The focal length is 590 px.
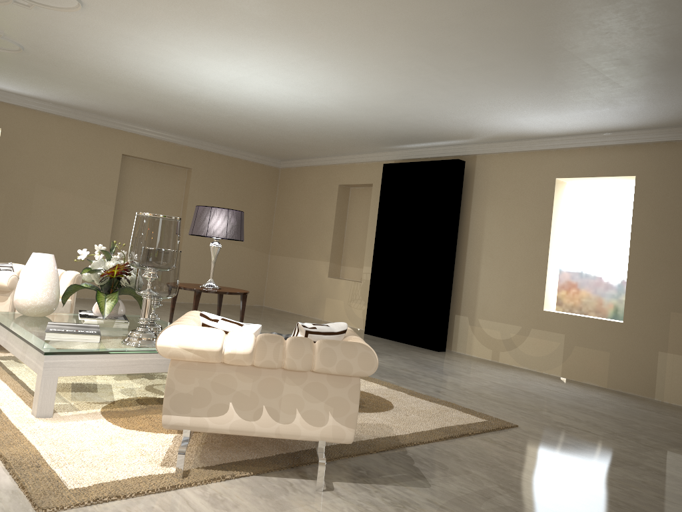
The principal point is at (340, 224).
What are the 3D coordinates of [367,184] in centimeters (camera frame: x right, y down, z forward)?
(36, -55, 807)

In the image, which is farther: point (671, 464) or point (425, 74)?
point (425, 74)

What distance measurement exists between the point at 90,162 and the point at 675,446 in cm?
697

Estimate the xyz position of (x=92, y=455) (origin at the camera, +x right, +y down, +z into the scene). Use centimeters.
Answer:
(-96, 89, 228)

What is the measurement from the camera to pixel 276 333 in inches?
99.4

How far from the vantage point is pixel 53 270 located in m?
3.64

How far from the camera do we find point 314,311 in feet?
27.9

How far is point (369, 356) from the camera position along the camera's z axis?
2285 millimetres

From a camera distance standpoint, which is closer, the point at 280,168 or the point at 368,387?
the point at 368,387

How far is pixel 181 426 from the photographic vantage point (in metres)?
2.24

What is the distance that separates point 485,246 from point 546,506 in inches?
170

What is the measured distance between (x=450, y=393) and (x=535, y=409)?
0.59 m

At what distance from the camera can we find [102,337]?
4605 mm

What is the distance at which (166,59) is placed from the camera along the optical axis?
4935 millimetres

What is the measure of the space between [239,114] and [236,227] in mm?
2107

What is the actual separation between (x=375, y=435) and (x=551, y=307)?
361cm

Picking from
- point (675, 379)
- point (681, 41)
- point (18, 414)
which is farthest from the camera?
point (675, 379)

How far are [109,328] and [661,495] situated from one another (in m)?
3.71

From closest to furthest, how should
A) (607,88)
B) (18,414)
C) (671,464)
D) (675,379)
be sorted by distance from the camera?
1. (18,414)
2. (671,464)
3. (607,88)
4. (675,379)

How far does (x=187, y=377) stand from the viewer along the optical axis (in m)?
2.24

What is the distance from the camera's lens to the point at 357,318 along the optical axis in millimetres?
7832

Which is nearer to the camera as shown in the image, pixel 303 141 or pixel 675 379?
pixel 675 379

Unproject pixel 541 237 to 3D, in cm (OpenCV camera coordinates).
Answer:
(204, 14, 600)
